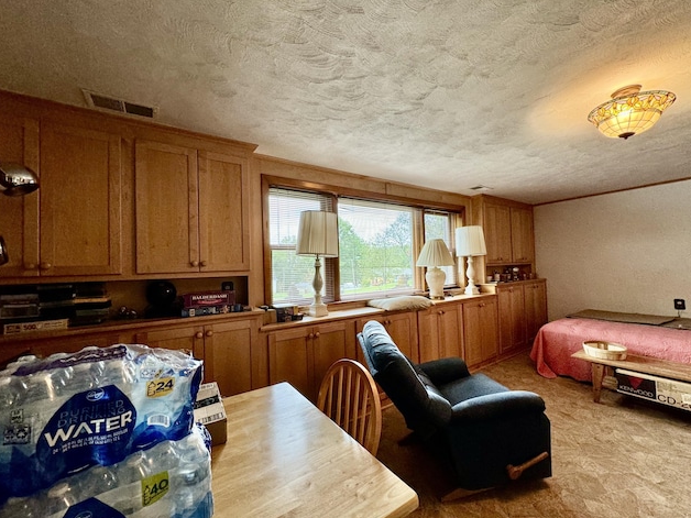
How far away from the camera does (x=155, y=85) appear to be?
1.50 m

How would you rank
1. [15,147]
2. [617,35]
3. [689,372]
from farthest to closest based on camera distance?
[689,372]
[15,147]
[617,35]

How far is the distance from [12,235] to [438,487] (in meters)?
2.84

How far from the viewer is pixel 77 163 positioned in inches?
65.1

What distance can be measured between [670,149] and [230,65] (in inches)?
146

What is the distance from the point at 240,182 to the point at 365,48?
4.39 ft

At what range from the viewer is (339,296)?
9.75ft

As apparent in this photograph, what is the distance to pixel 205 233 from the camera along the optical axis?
2.02 metres

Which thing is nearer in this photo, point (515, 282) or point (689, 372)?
point (689, 372)

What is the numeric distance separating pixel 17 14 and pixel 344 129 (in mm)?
1563

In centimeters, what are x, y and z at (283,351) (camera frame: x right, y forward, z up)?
(-49, 221, -72)

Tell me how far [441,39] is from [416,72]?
0.22 metres

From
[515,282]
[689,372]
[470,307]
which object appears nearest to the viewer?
[689,372]

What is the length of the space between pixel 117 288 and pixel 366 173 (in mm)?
2399

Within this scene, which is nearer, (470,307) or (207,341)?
(207,341)

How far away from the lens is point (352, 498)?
763mm

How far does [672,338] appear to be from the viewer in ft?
9.05

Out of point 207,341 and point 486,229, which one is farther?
point 486,229

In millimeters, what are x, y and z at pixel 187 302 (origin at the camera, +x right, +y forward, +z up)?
(-1063, 1906, -296)

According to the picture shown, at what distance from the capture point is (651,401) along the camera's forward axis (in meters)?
2.58

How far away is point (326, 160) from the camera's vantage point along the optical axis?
263cm

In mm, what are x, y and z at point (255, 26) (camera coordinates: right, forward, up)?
(-363, 1148, 941)

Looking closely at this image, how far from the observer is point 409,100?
1687mm
